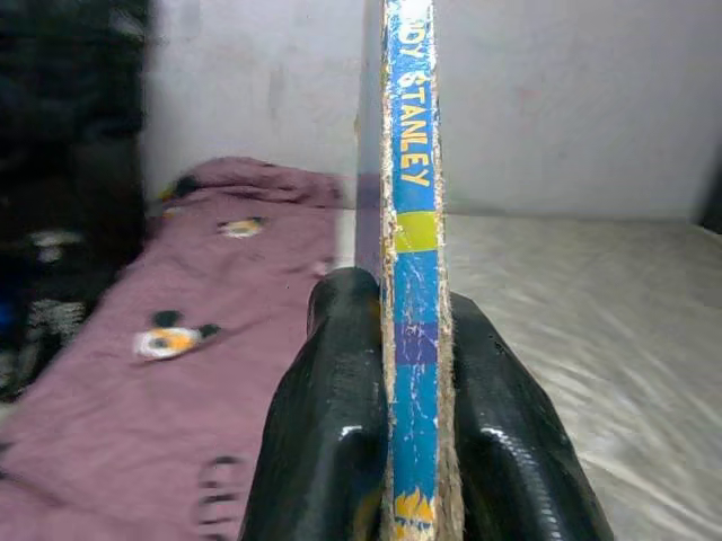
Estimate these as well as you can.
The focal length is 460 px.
nearer of point x=555, y=331 and the book at x=414, y=283 = book at x=414, y=283
closer to viewer point x=130, y=344 vs point x=221, y=502 = point x=221, y=502
point x=422, y=480 camera distance (centimetres) = 5.9
point x=384, y=275 distance from viewpoint (centimetres) = 6.7
point x=76, y=525 or point x=336, y=281 in front = point x=336, y=281
